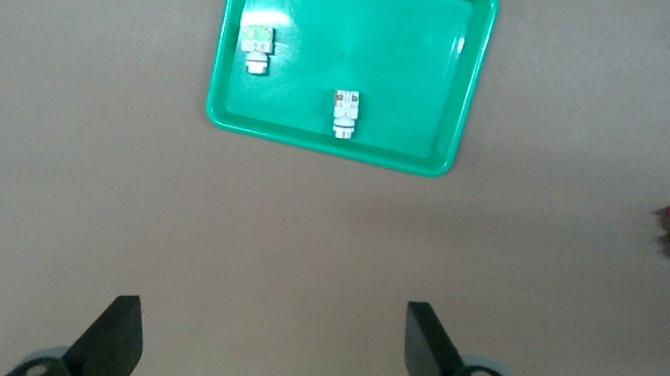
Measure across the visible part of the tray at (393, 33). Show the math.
True size ≈ 33.3 cm
Opposite edges: (222, 26), (475, 84)
Size in the image = √((475 − 222)² + (84 − 26)²) = 260 px
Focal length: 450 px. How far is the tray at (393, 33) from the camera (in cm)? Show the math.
Distance from the camera = focal length × true size ÷ size in the image = 450 × 33.3 ÷ 260 = 57.6 cm
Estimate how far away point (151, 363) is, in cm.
70.3
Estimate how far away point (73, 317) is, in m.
0.693
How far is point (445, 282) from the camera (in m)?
0.657
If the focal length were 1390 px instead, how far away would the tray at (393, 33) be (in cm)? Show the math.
Distance from the camera = focal length × true size ÷ size in the image = 1390 × 33.3 ÷ 260 = 178.0 cm
